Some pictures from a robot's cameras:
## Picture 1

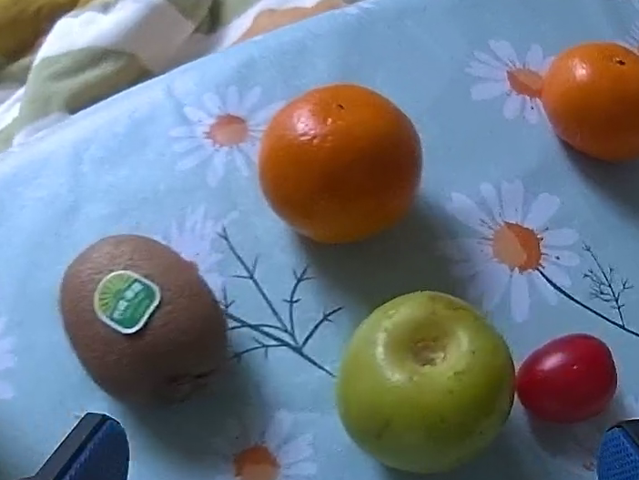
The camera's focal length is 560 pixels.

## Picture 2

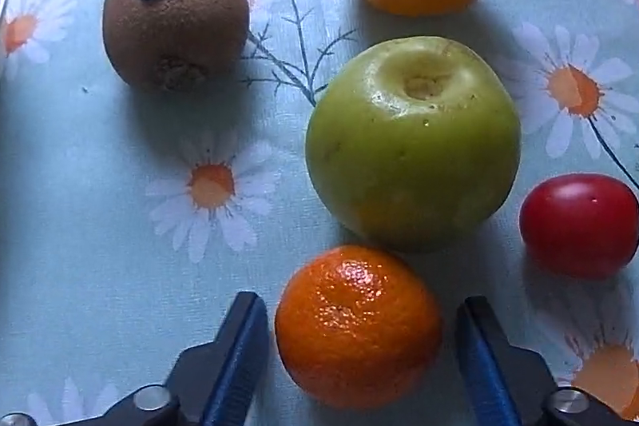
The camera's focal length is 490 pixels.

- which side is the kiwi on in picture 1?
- Left.
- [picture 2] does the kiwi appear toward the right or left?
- Left.
